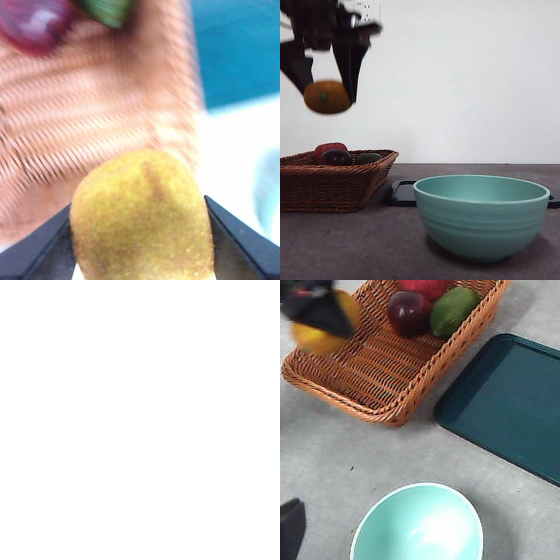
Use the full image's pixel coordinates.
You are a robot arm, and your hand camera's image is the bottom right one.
How wide must the gripper open to fit around the dark purple fruit at (409, 313) (mm)? 54 mm
Depth check: which is nearer the camera, the green fruit at (454, 310) or the yellowish fruit at (318, 341)? The yellowish fruit
distance camera the dark purple fruit at (409, 313)
Answer in mm. 566 mm
